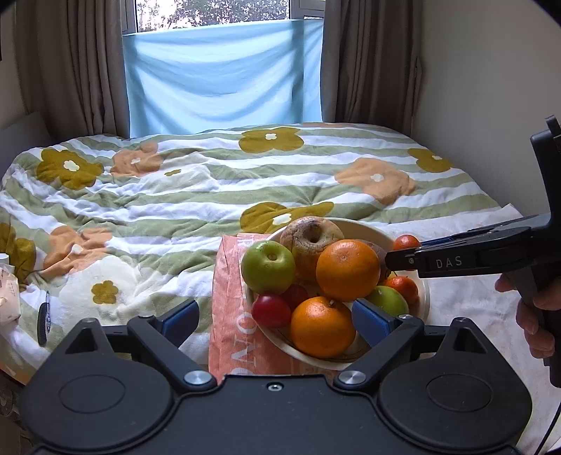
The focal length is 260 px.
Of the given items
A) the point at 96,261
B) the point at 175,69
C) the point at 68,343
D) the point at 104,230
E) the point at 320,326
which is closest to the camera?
the point at 68,343

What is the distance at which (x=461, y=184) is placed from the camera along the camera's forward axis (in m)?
0.774

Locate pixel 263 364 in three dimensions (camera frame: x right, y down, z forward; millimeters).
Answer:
(-11, 116, 231)

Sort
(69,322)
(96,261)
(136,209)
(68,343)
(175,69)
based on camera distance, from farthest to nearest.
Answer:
(175,69) → (136,209) → (96,261) → (69,322) → (68,343)

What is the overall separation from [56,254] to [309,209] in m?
0.747

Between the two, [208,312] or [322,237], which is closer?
[322,237]

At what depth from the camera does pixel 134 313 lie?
1.541ft

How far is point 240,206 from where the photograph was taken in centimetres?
74.3

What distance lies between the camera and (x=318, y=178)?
0.840m

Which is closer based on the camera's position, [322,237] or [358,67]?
[322,237]

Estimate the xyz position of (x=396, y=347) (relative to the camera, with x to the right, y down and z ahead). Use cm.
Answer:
(4.0, 3.4, 7.5)

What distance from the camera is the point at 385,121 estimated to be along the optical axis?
136.3 centimetres

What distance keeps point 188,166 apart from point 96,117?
762 millimetres

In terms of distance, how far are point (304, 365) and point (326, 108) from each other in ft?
4.819

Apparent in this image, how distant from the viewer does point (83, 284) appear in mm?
488

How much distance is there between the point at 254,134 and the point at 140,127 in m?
0.777

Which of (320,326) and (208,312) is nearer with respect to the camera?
(320,326)

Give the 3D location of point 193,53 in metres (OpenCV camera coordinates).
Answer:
(-0.441, -1.027, 1.084)

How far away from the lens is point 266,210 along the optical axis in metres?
0.717

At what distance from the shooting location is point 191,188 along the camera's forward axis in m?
0.808

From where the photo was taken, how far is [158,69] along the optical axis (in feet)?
3.586

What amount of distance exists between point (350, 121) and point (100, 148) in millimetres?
1377

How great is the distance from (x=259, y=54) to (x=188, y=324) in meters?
1.500
